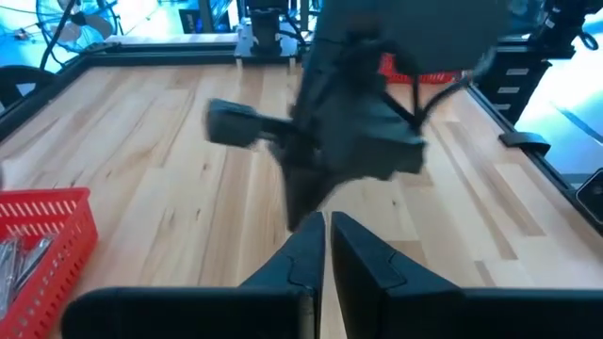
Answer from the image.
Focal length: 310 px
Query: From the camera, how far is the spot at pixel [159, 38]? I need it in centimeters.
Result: 71.8 cm or so.
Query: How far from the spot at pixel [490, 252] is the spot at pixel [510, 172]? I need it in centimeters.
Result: 13.8 cm or so.
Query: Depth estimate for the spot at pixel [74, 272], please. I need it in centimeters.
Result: 26.6 cm from the camera.
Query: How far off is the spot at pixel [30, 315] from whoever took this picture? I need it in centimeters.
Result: Somewhere near 21.4 cm.
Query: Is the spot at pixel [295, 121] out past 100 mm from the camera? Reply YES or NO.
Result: YES
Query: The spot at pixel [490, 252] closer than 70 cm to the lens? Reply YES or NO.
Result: YES
